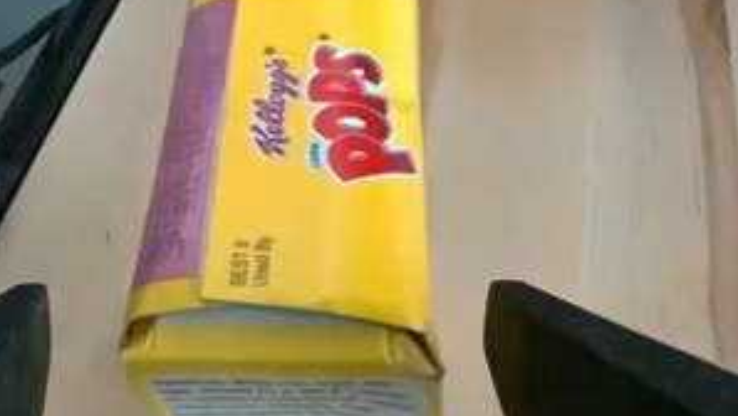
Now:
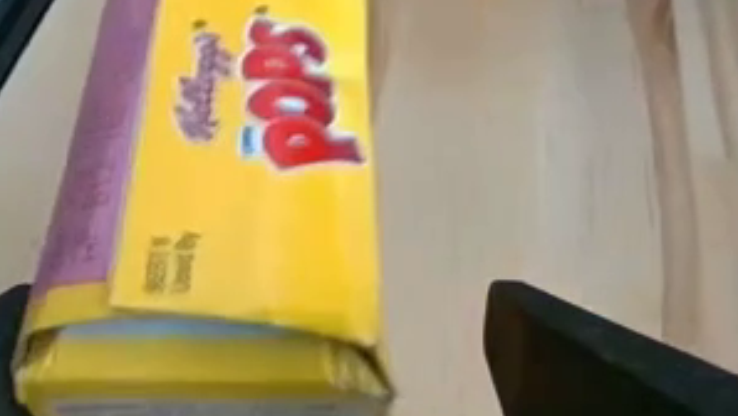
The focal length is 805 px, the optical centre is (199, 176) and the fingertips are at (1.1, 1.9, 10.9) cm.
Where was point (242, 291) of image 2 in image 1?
[311, 286]
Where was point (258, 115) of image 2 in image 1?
[323, 133]
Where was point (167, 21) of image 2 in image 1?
[241, 48]
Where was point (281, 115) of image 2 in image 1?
[342, 132]
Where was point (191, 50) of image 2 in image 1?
[263, 75]
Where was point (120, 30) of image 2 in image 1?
[199, 56]
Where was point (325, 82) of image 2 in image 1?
[381, 101]
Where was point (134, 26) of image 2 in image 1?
[212, 52]
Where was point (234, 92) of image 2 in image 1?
[301, 113]
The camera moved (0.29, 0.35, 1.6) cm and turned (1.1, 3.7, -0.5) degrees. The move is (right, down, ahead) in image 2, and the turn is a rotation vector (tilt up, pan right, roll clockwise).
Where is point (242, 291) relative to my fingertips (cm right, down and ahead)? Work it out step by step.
In image 1: (311, 286)
Lens distortion: small
Corrected for the turn = (311, 286) rotated by (-1.1, -3.7, 0.5) degrees = (258, 302)
Shift in x = 258 - 242 = 16 px
Pixels from centre = 258 - 199 = 59 px
Depth = (focal length · move right - pixels from centre · move ahead) / shift = (805 · 0.29 - 59 · 1.6) / 16 = (233.45 - 94.4) / 16 = 139.05 / 16 = 8.7 cm
Right of the camera = (x - centre x) · depth / focal length = (242 - 199) · 8.7 / 805 = 0.5 cm
Down from the camera = (y - centre y) · depth / focal length = (291 - 176) · 8.7 / 805 = 1.2 cm
From the fingertips = (right, down, depth) - fingertips = (0.5, 1.2, 8.7) - (1.1, 1.9, 10.9) = (-0.6, -0.7, -2.2) cm
Would the fingertips close on that exact spot? maybe
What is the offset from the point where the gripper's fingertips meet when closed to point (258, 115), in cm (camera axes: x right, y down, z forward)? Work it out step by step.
In image 1: (323, 133)
Lens distortion: small
Corrected for the turn = (323, 133) rotated by (-1.1, -3.7, 0.5) degrees = (270, 150)
Shift in y = 150 - 115 = 35 px
Pixels from centre = 150 - 176 = -26 px
Depth = (focal length · move down - pixels from centre · move ahead) / shift = (805 · 0.35 - (-26) · 1.6) / 35 = (281.75 - (-41.6)) / 35 = 323.35 / 35 = 9.2 cm
Right of the camera = (x - centre x) · depth / focal length = (258 - 199) · 9.2 / 805 = 0.7 cm
Down from the camera = (y - centre y) · depth / focal length = (115 - 176) · 9.2 / 805 = -0.7 cm
From the fingertips = (right, down, depth) - fingertips = (0.7, -0.7, 9.2) - (1.1, 1.9, 10.9) = (-0.4, -2.6, -1.7) cm
Would the fingertips close on that exact spot? no
